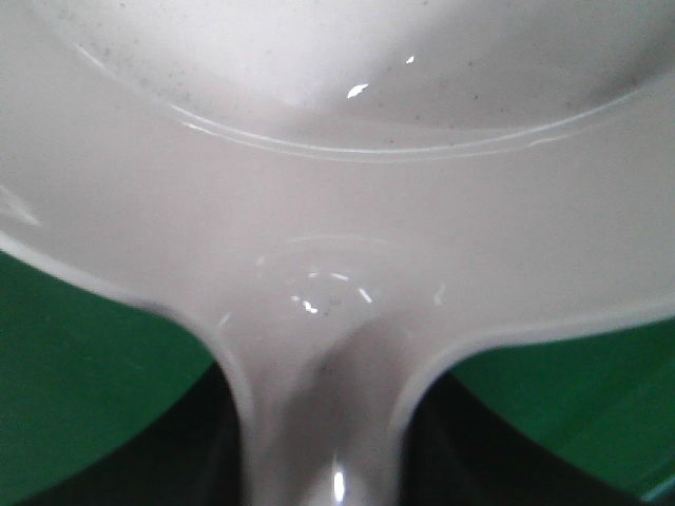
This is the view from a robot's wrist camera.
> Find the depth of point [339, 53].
12.3 centimetres.
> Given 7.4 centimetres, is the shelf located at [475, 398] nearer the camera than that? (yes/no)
I can't see the shelf here.
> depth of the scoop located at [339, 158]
13.0 centimetres.
